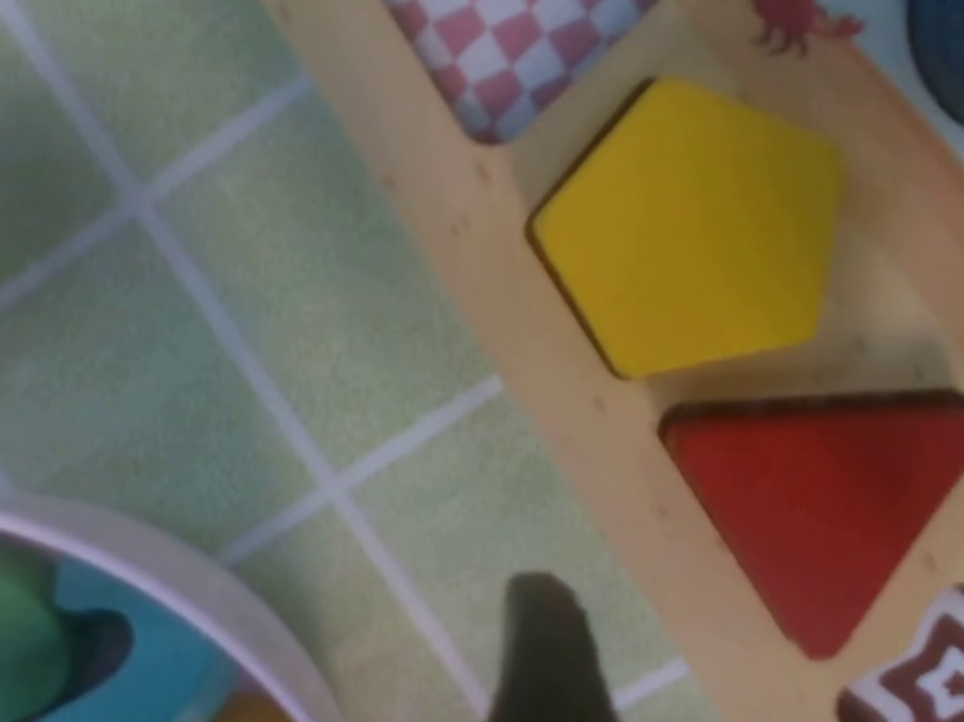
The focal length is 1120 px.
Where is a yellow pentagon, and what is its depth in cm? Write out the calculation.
Pixel: (690, 218)
Edges: (627, 380), (745, 105)
Apparent span = sqrt((745 - 627)^2 + (380 - 105)^2) = 299 px
True span ≈ 3.7 cm
Distance from the camera = focal length * true span / apparent span = 1120 * 3.7 / 299 = 13.9 cm
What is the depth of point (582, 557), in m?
0.161
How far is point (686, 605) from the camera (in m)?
0.159
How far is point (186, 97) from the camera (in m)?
0.155
